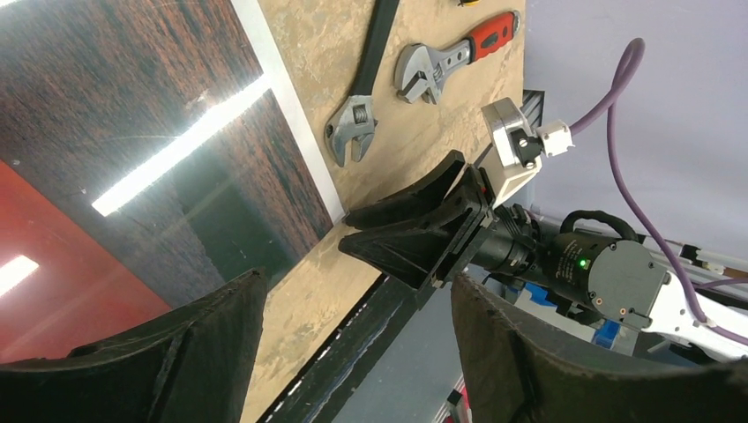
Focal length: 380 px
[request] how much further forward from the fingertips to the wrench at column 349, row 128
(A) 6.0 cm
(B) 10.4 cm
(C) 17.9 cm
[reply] (C)
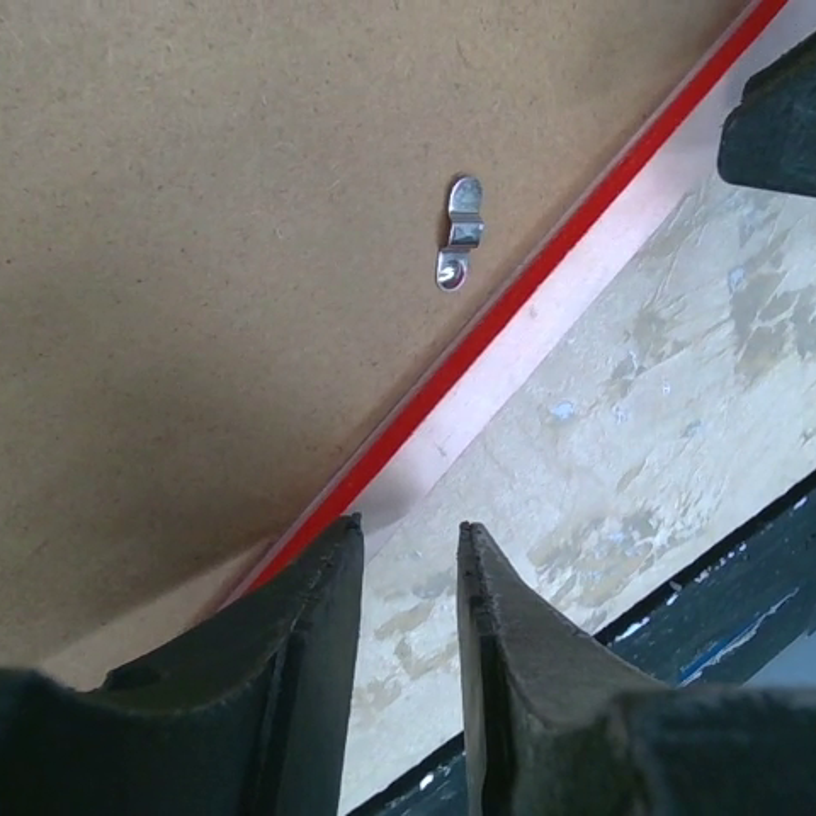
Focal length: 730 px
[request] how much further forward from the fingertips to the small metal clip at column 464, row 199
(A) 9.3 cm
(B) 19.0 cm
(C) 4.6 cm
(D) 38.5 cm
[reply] (C)
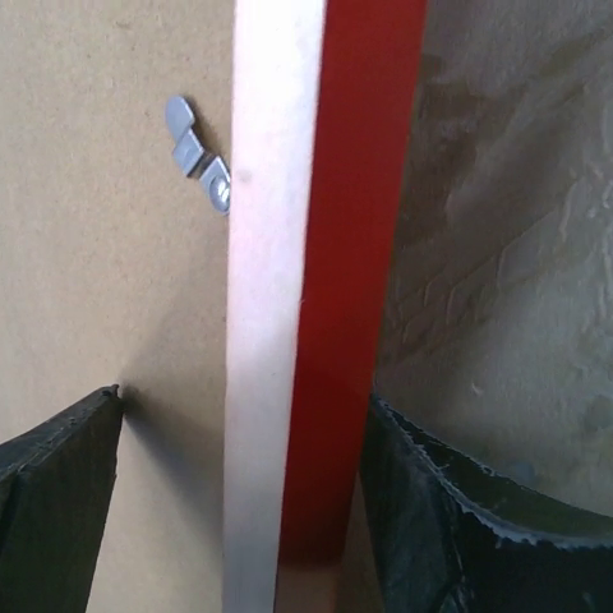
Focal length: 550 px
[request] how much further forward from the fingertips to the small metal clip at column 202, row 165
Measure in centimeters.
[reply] 1.5 cm
